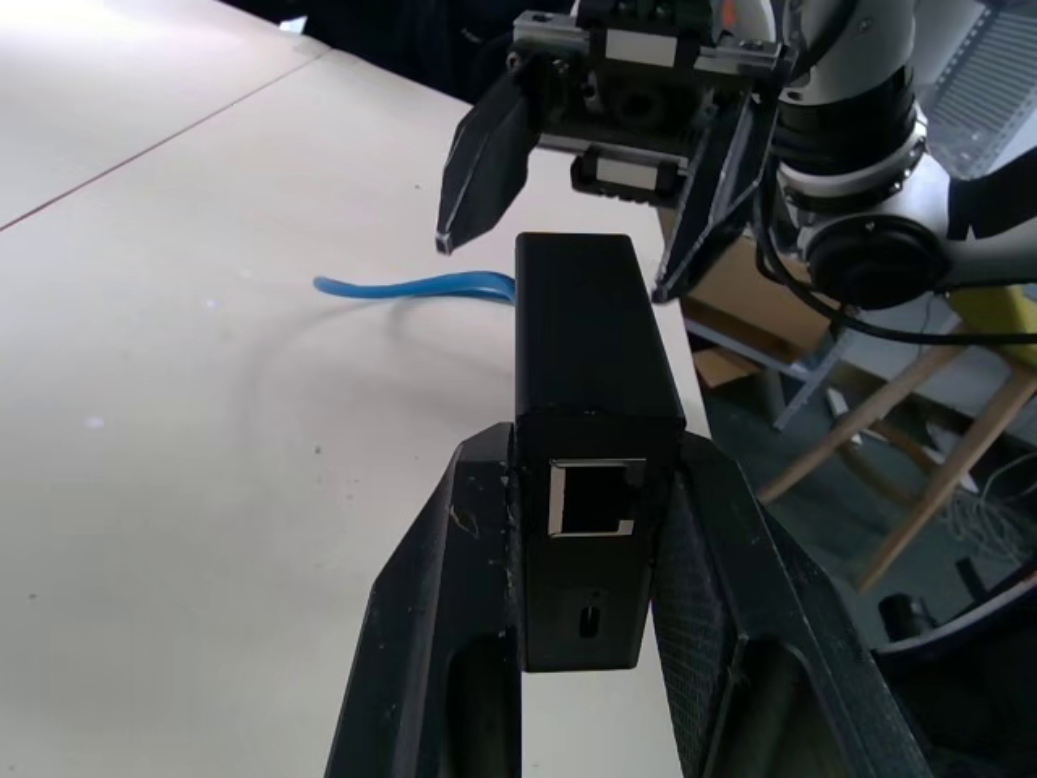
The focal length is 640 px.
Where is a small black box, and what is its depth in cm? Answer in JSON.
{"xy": [600, 420], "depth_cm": 7.8}
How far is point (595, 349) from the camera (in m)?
0.091
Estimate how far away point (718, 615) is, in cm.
6.2
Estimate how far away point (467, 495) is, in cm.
7.4
